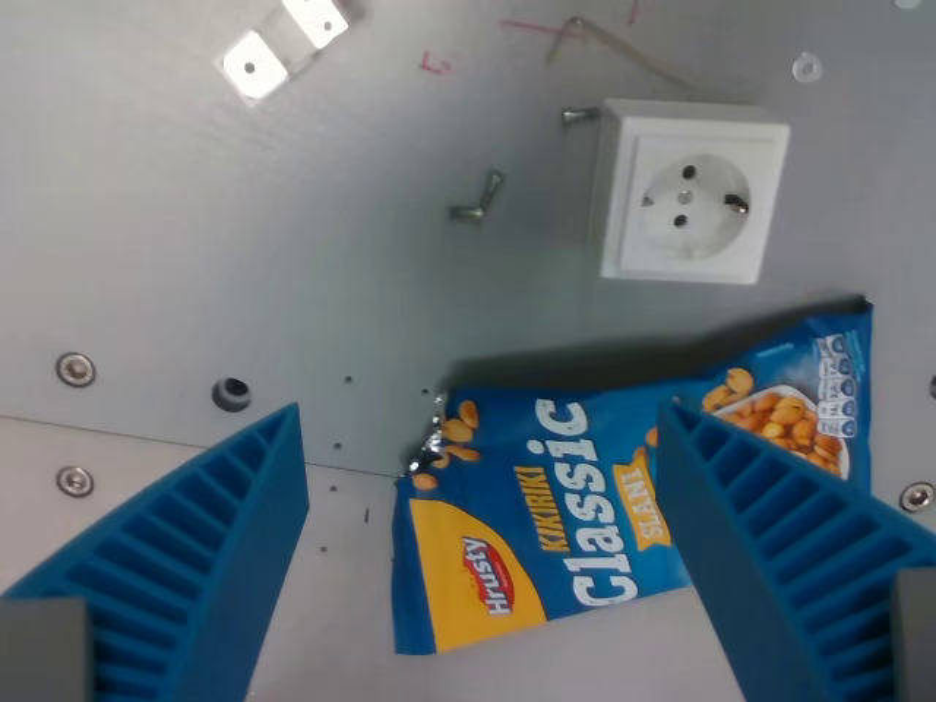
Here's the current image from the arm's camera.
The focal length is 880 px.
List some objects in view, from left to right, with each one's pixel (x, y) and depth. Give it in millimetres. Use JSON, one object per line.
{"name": "small metal screw", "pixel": [73, 369], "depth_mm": 415}
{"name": "small metal screw", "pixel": [75, 481], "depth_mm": 439}
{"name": "white plastic piece", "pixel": [250, 65], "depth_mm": 341}
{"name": "blue peanut snack bag", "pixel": [525, 508], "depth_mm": 400}
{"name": "small metal screw", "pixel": [569, 117], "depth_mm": 366}
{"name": "beige zip tie", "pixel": [614, 43], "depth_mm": 354}
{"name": "white plastic piece", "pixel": [683, 192], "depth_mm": 345}
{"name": "white plastic piece", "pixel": [808, 69], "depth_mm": 359}

